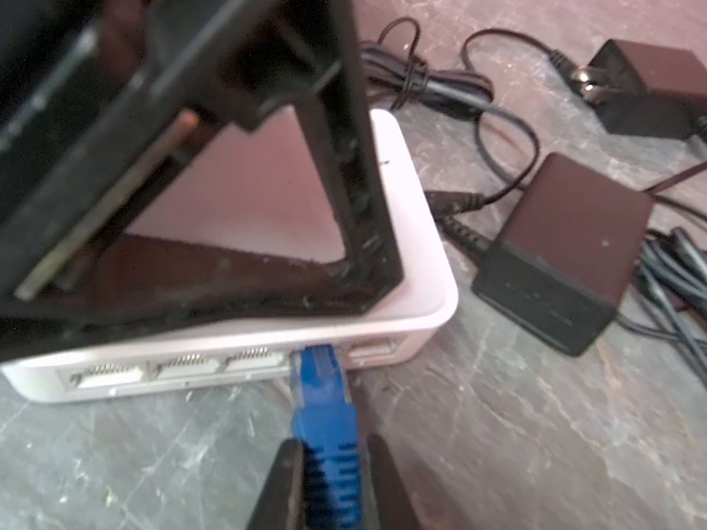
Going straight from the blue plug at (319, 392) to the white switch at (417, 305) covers 3.0 cm.
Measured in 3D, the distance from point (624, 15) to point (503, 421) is 27.1 cm.
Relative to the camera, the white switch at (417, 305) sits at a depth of 11.7 cm.
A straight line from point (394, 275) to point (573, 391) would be 7.8 cm long.
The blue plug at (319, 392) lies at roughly 10.6 cm from the camera.
